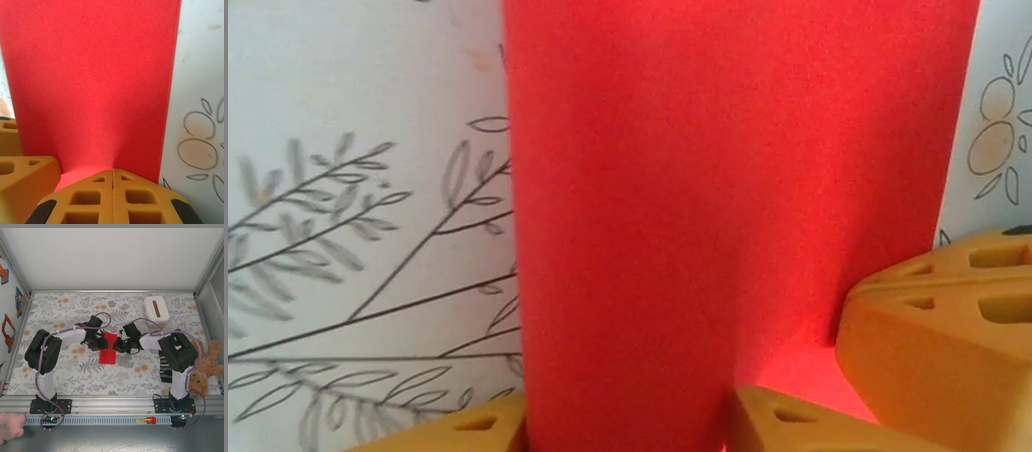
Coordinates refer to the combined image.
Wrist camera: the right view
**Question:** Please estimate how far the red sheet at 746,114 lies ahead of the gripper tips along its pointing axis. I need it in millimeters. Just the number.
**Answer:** 11

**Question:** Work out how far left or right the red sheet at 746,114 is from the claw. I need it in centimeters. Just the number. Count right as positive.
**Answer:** +1.6

